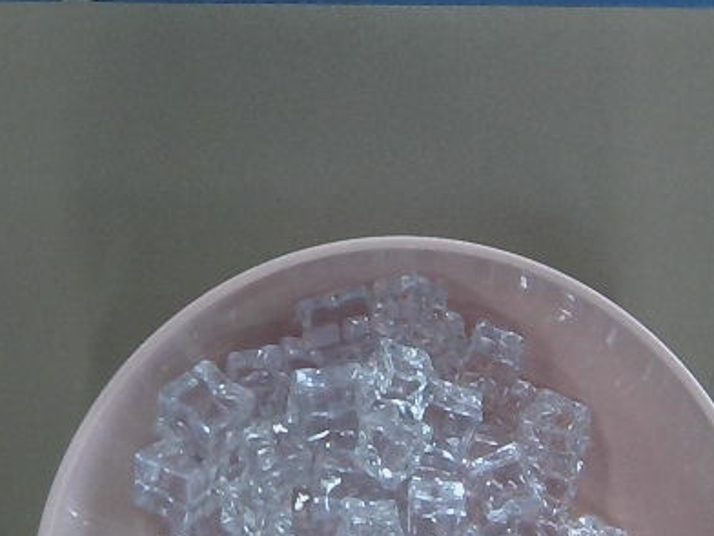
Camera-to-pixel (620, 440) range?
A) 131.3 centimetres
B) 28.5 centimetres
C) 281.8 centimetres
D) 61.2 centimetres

B) 28.5 centimetres

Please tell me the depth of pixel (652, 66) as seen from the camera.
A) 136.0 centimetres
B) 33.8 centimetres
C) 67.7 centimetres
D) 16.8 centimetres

B) 33.8 centimetres

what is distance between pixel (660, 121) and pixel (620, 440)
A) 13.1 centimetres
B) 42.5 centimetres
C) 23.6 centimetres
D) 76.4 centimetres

A) 13.1 centimetres

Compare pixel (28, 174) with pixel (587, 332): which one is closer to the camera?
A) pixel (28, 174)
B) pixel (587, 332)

B) pixel (587, 332)

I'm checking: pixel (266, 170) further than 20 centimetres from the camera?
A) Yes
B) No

A) Yes

